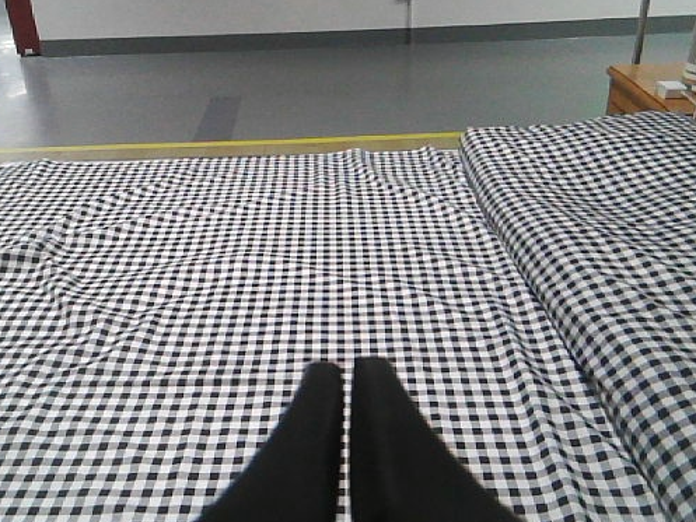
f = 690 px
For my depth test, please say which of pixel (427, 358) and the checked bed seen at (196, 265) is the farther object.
the checked bed seen at (196, 265)
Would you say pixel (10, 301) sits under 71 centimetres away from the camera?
no
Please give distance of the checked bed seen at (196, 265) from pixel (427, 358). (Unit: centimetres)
41.0 centimetres
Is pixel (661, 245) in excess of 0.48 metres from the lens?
yes
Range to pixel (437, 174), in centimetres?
134.2 centimetres
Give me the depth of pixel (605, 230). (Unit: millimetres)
979 millimetres
